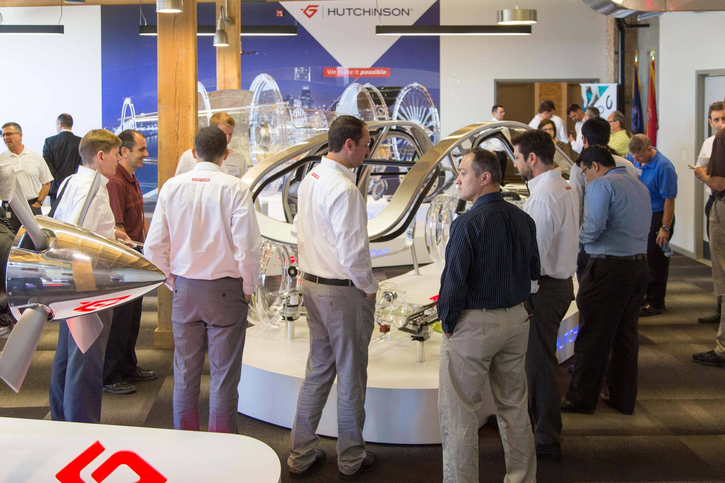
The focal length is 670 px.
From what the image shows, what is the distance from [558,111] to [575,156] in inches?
148

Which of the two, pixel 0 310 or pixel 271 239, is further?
pixel 271 239

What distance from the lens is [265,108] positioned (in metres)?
6.85

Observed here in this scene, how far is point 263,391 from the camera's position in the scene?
3.82 metres

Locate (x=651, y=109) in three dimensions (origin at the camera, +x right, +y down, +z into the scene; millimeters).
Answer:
(4539, -2063, 10555)

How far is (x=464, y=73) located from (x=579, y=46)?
2.18m

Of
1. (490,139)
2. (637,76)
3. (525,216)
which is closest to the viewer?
(525,216)

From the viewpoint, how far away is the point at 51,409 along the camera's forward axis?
335 cm

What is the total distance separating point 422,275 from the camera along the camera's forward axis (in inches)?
238

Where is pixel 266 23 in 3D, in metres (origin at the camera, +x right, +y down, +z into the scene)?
(-1.83, -4.16, 12.83)

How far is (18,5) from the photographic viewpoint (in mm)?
13100

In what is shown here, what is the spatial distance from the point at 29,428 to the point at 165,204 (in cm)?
140

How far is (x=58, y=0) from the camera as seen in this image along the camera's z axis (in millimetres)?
12692

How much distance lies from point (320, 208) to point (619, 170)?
181cm

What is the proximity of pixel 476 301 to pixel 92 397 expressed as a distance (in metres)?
1.90

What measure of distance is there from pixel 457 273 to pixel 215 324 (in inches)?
43.9

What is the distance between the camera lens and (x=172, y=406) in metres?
4.18

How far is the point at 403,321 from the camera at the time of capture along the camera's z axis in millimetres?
4255

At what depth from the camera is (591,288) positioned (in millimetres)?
3768

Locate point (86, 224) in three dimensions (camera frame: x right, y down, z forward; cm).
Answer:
(-136, -8, 331)

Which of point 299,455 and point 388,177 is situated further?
point 388,177

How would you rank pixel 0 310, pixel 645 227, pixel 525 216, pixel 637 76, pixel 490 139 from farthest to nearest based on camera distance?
pixel 637 76
pixel 490 139
pixel 645 227
pixel 525 216
pixel 0 310

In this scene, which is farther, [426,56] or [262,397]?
[426,56]
